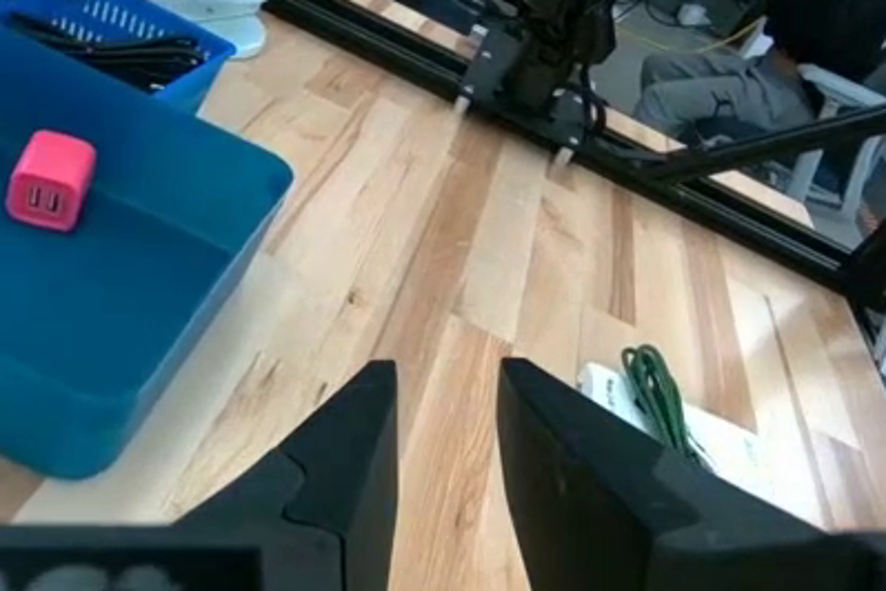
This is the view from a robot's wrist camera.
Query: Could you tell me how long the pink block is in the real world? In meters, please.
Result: 0.048
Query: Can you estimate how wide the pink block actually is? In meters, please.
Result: 0.034
